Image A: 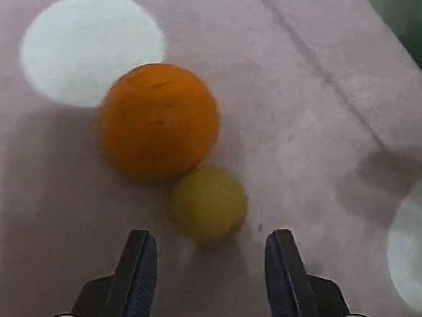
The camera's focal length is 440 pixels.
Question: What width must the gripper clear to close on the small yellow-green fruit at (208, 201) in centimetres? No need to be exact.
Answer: 3

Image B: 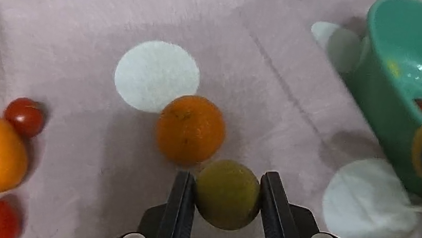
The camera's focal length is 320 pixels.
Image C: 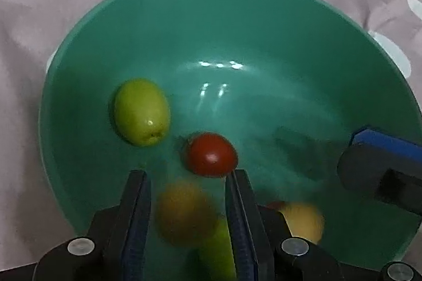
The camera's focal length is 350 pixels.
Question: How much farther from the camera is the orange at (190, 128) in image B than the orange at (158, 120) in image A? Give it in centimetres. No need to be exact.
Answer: 4

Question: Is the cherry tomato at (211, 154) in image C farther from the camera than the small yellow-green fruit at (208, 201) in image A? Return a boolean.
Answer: True

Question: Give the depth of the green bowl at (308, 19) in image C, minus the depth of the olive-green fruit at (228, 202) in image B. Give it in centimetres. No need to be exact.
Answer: 12

